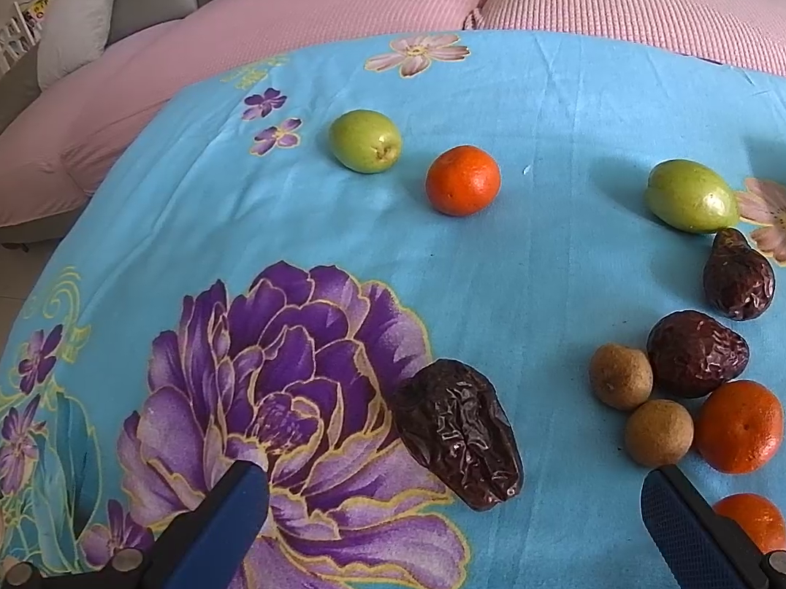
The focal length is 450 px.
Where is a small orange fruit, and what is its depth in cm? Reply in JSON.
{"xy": [754, 512], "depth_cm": 11.9}
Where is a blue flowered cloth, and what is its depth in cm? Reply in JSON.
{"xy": [242, 298], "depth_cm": 21.6}
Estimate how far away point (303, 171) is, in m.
0.267
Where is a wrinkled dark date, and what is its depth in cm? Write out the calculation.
Pixel: (453, 426)
Edges: (424, 367), (493, 505)
Span in the image = sqrt((493 - 424)^2 + (505 - 367)^2) = 154 px
True span: about 5.3 cm
Depth = focal length * true span / span in the image = 450 * 5.3 / 154 = 15.5 cm
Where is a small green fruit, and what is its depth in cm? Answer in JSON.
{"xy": [689, 195], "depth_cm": 19.0}
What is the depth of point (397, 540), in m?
0.152
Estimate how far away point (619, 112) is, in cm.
26.3
